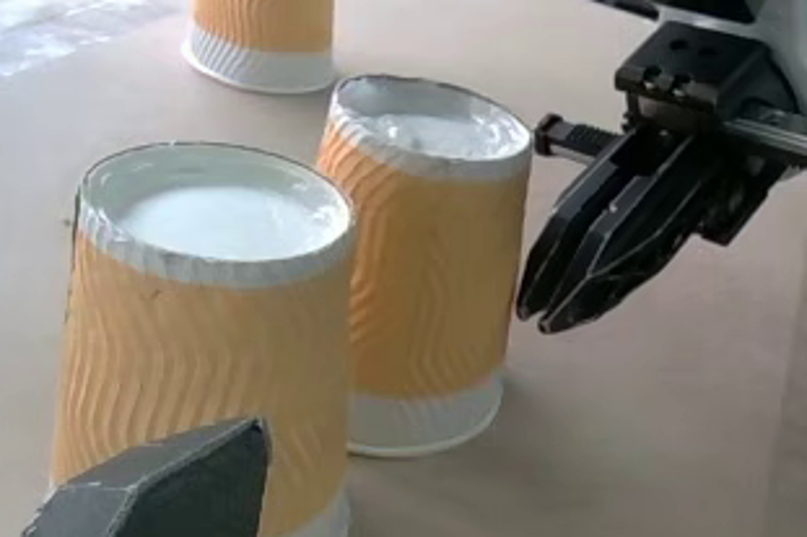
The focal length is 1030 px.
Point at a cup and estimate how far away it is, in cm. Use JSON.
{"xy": [211, 260], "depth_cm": 20.1}
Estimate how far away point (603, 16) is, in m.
0.728
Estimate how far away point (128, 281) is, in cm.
20.1
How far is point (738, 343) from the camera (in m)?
0.380
